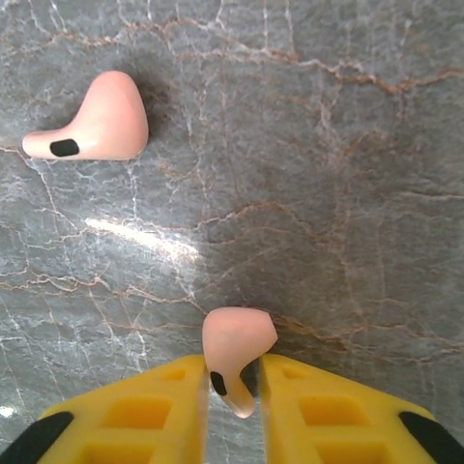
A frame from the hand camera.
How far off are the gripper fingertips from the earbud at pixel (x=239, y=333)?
approx. 15 mm
